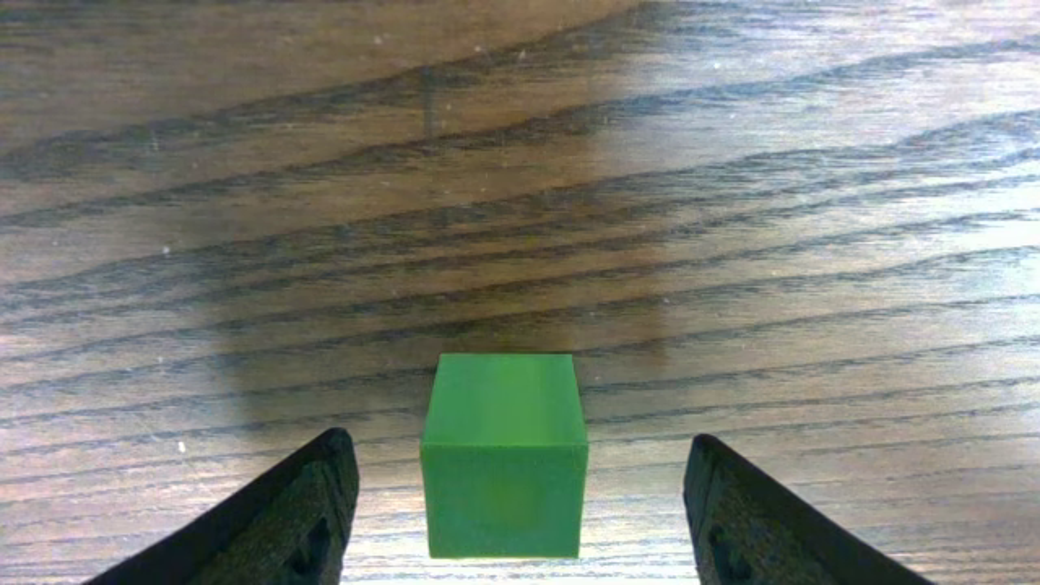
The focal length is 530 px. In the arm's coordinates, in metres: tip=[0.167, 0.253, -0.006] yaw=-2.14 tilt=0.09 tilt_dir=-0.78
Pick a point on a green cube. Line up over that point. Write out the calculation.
Green cube: pixel (506, 463)
Going straight down, the gripper lands at: (519, 461)
Gap right in the picture ≈ -0.002 m
Gap up in the picture ≈ 0.012 m
Picture right, in the arm's axes = (cos(yaw), sin(yaw)) = (cos(-2.14), sin(-2.14)) = (-0.539, -0.842)
Picture up, in the arm's axes = (-sin(yaw), cos(yaw)) = (0.842, -0.539)
Move = gap right × picture right + gap up × picture up = -0.002 × (-0.539, -0.842) + 0.012 × (0.842, -0.539) = (0.011, -0.005) m
Goal = tip + move = (0.167, 0.253) + (0.011, -0.005) = (0.178, 0.248) m
Distance to move = √(0.011² + (-0.005)²) = 0.012 m
Lined up before the move (within 0.02 m)? 0.012 < 0.02, so yes
